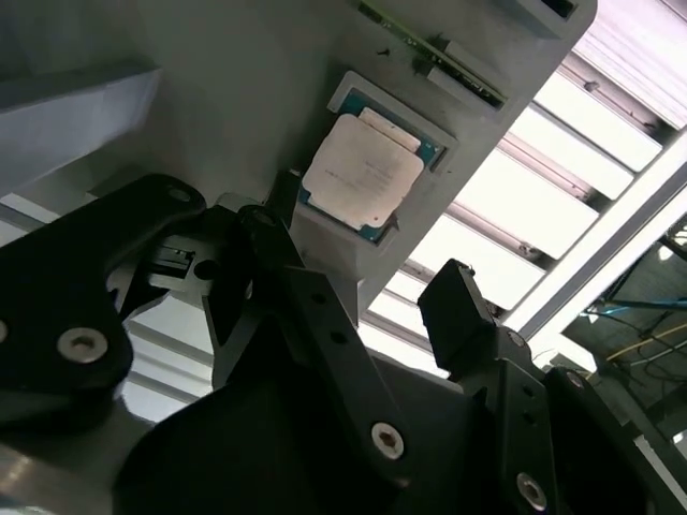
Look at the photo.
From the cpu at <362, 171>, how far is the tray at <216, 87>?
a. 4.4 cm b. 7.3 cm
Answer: b. 7.3 cm
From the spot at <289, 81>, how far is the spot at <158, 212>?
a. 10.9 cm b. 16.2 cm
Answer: a. 10.9 cm
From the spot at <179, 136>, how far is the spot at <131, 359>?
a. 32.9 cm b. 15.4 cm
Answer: b. 15.4 cm
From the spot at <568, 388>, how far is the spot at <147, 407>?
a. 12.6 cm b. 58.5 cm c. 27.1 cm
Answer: c. 27.1 cm
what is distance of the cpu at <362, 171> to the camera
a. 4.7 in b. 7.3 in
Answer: b. 7.3 in
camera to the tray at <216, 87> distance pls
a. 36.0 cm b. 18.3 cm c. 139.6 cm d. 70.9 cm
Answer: b. 18.3 cm
